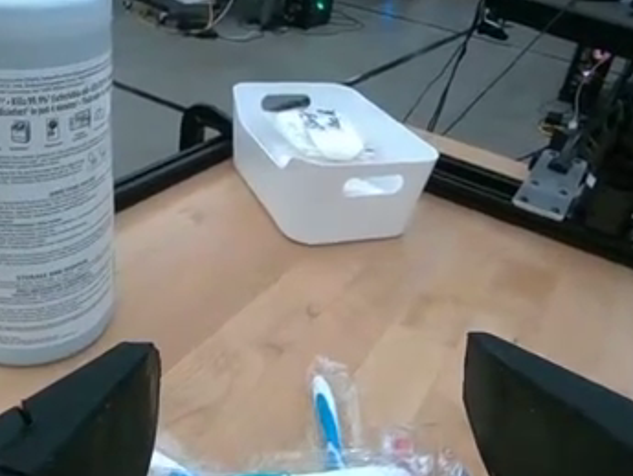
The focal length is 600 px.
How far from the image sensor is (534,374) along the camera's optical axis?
9.1 cm

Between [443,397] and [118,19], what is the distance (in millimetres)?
4413

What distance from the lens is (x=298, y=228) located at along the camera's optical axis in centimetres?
51.5

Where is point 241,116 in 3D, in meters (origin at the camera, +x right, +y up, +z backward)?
(-0.076, 0.121, -0.592)

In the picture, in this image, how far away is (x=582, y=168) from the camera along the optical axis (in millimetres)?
704

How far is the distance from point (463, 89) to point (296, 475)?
3831 millimetres

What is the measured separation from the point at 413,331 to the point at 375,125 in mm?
231

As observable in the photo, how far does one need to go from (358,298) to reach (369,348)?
56 mm

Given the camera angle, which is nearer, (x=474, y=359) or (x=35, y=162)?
(x=474, y=359)

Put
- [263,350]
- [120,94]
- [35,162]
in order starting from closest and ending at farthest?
[35,162] < [263,350] < [120,94]

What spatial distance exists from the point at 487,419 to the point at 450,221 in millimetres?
519

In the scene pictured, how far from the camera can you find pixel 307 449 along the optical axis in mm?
334

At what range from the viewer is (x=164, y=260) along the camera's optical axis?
0.47m

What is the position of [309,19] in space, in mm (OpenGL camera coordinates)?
(-68, 1724, -4742)

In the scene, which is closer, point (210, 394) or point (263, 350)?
point (210, 394)

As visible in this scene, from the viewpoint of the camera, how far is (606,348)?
473mm

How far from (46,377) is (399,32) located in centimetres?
505.7

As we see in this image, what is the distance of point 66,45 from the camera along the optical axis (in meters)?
0.27

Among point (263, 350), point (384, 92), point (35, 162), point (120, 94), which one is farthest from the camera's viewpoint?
point (384, 92)

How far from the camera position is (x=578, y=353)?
0.46 m

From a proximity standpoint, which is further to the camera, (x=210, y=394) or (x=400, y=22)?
(x=400, y=22)

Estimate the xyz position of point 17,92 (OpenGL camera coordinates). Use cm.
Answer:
(-13.6, 6.6, -25.9)

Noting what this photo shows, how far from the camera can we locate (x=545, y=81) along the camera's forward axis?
4.38 m
